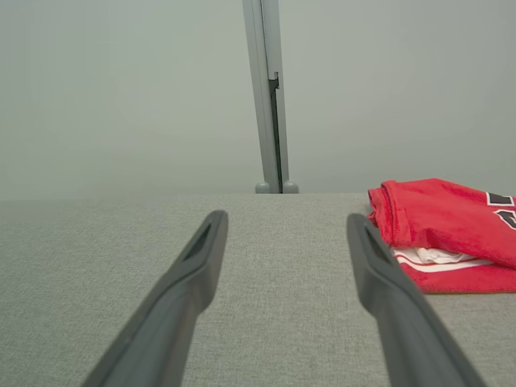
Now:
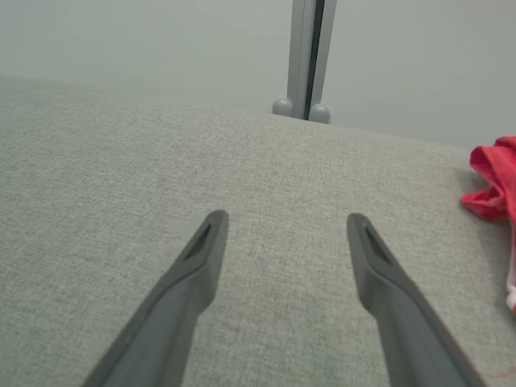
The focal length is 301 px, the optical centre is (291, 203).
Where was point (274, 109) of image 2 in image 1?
[256, 191]
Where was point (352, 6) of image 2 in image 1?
[296, 116]
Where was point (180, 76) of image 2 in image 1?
[184, 179]
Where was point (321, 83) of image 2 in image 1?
[287, 167]
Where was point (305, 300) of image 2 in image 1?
[283, 273]
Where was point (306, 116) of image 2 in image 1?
[280, 191]
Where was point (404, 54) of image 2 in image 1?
[338, 139]
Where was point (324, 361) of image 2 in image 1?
[293, 293]
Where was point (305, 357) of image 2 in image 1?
[285, 292]
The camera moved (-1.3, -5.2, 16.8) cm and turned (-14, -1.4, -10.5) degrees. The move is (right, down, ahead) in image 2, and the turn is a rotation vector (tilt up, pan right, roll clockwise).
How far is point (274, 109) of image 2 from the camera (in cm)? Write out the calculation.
In image 1: (256, 191)
Lens distortion: small
With the camera's turn undone = (256, 191) rotated by (14, 1.4, 10.5) degrees = (272, 110)
Shift in x = 272 - 274 = -2 px, too small to triangulate
Estimated depth ≈ 57.5 cm
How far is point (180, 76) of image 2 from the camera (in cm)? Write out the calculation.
In image 1: (184, 179)
Lens distortion: small
With the camera's turn undone = (184, 179) rotated by (14, 1.4, 10.5) degrees = (200, 83)
Shift in x = 200 - 180 = 20 px
Pixels from centre = 200 - 291 = -91 px
Depth = (focal length × move right - pixels from centre × move ahead) / shift = (301 × (-1.3) - (-91) × 16.8) / 20 = (-391.3 - (-1528.8)) / 20 = 1137.5 / 20 = 56.9 cm
